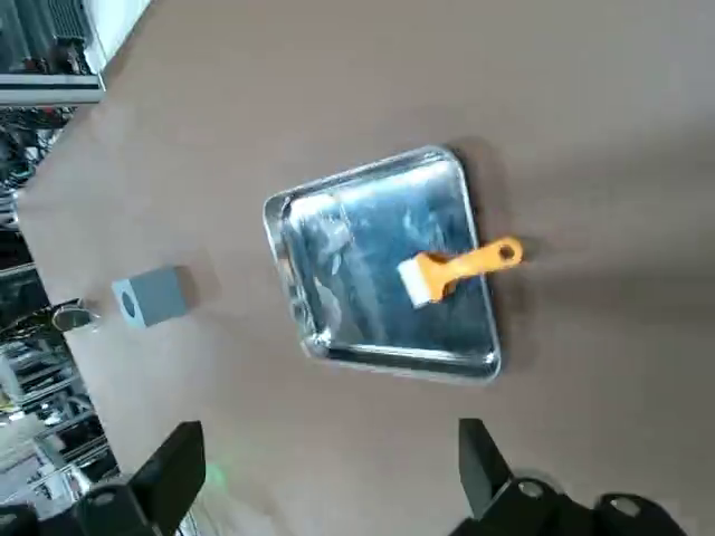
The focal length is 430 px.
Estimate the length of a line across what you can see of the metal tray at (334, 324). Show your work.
Actual size ~ 20.8 cm
Edge pixels: (359, 166), (400, 373)
Size in the image = sqrt((400 - 359)**2 + (373 - 166)**2) = 211 px
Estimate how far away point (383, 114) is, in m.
0.382
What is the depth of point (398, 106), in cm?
37.0
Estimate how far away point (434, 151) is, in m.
0.337
